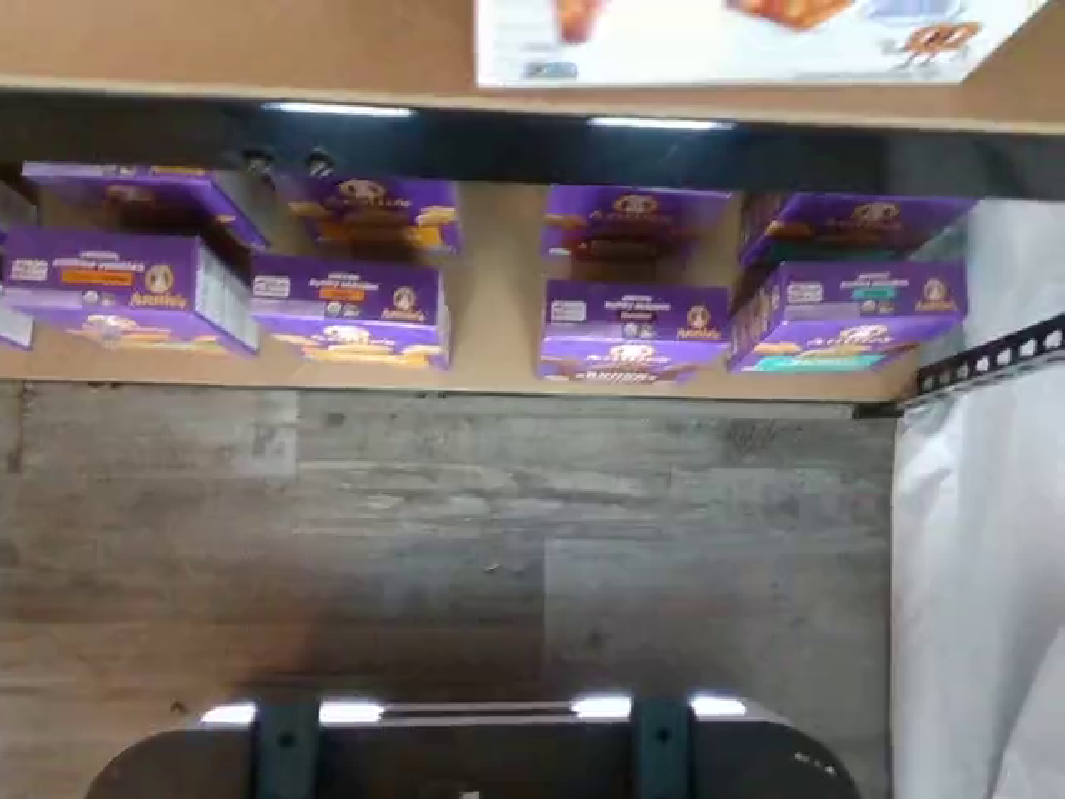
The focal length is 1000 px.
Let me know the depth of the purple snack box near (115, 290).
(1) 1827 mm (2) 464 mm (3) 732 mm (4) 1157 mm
3

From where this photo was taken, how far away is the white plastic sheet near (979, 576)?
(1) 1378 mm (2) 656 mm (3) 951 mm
3

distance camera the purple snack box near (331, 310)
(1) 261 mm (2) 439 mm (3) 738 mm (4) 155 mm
3

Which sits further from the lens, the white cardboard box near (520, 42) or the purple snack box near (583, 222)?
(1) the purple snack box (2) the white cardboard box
1

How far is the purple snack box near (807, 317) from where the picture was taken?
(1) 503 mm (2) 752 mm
2

